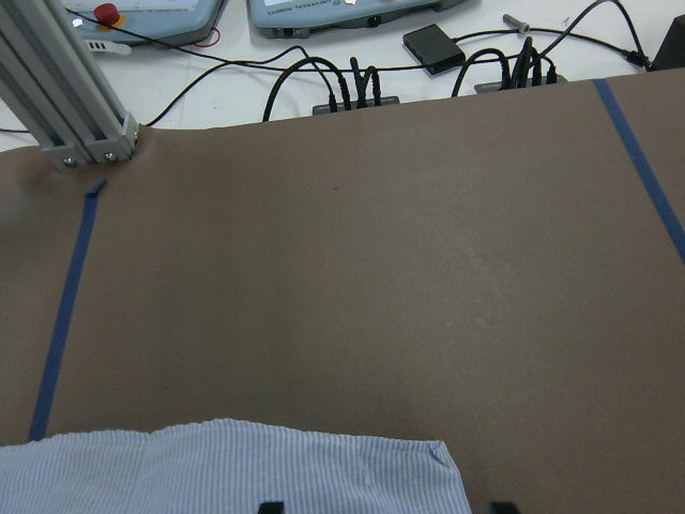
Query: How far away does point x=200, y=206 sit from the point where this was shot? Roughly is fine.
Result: Depth: 14 in.
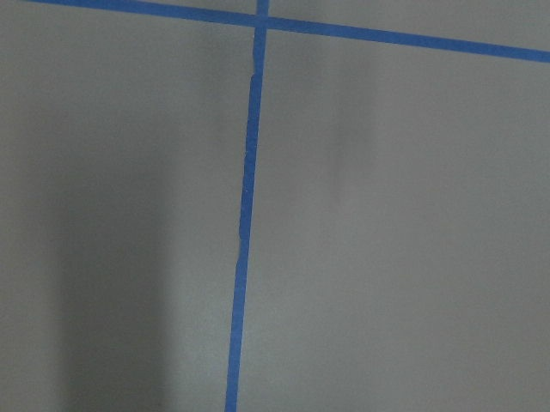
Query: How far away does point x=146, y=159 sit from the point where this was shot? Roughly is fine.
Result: Depth: 13 in.
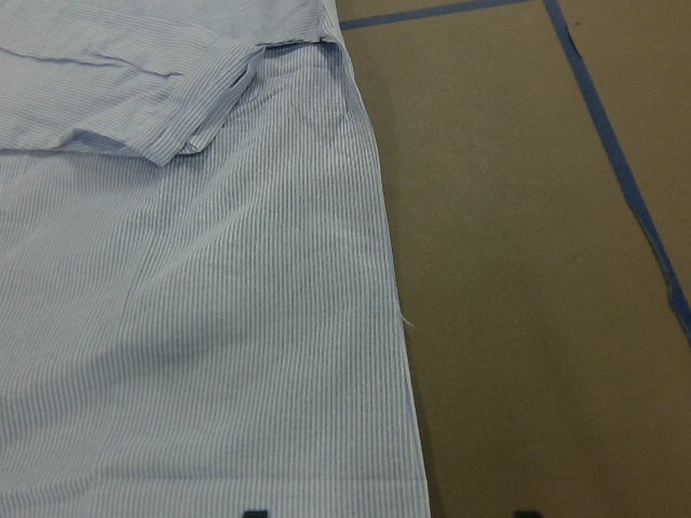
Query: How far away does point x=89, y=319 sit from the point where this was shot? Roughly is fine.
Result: Depth: 11 in.
